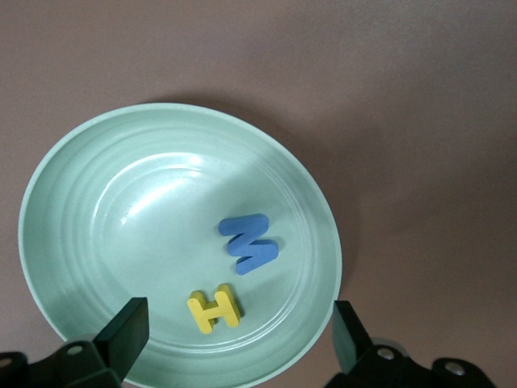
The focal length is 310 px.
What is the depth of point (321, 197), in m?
0.173
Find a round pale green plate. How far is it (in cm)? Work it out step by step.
Location: (128, 198)
Edge pixels: (19, 245), (339, 245)
Span in pixels = 339 - 19 = 320 px
True span ~ 19.5 cm
Distance from the camera = focal length * true span / span in pixels = 310 * 19.5 / 320 = 18.9 cm
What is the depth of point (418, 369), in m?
0.104
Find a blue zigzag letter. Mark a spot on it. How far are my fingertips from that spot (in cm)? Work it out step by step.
Where the fingertips would meet: pixel (241, 315), depth ~ 16.4 cm
Blue zigzag letter: pixel (257, 252), depth ~ 20.5 cm
Ahead = object depth - fingertip depth = 20.5 - 16.4 = 4.1 cm
Right of the fingertips ~ 0.8 cm
Down from the fingertips ~ -2.6 cm
Distance = sqrt(ahead**2 + right**2 + down**2) = sqrt(4.1**2 + 0.8**2 + (-2.6)**2) = 4.9 cm
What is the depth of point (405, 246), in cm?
20.9
